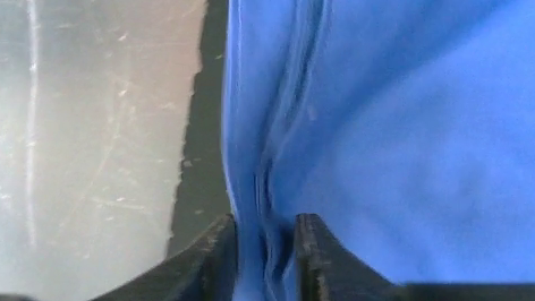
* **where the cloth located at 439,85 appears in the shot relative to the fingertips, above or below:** above
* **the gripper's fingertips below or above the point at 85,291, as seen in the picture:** above
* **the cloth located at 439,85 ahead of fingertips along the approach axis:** 10.6 cm
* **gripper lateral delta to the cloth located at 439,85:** 9.1 cm right
